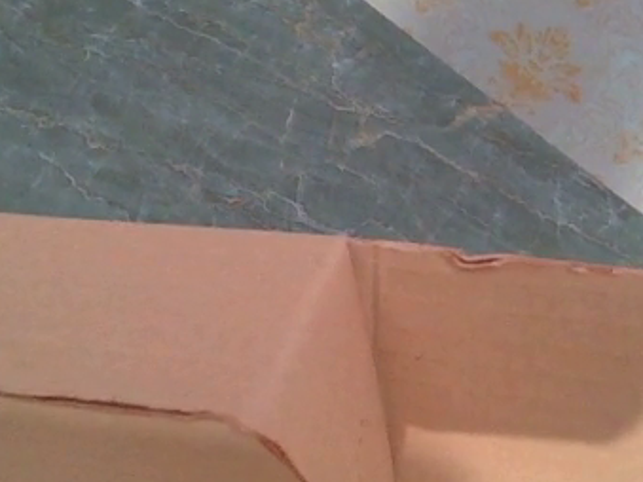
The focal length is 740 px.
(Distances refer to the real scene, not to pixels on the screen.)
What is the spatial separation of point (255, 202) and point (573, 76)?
187 millimetres

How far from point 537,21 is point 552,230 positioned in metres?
0.111

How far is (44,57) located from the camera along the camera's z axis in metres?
0.365

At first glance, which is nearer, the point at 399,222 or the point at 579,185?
the point at 399,222

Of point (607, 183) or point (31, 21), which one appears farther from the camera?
point (607, 183)

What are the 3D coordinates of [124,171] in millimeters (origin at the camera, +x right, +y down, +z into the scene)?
(-89, -31, 348)

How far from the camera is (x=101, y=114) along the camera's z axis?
0.359 metres

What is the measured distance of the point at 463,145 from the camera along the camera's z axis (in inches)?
16.24

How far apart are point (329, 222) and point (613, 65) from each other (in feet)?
0.562

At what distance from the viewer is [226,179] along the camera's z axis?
36.1 cm

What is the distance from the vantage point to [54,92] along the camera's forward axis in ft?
1.174

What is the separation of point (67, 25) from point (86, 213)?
0.106 m

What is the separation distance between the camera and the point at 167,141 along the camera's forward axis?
362 mm

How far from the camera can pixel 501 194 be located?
0.403 metres

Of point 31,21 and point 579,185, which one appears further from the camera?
point 579,185

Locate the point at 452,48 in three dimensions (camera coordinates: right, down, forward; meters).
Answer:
(0.077, -0.112, 0.431)

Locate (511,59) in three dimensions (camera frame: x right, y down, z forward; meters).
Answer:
(0.107, -0.101, 0.413)

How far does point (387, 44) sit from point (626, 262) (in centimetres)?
18.5

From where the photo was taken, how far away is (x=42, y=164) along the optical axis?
1.113 feet

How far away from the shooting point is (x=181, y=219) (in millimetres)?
342

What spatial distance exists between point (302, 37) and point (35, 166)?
0.162 metres
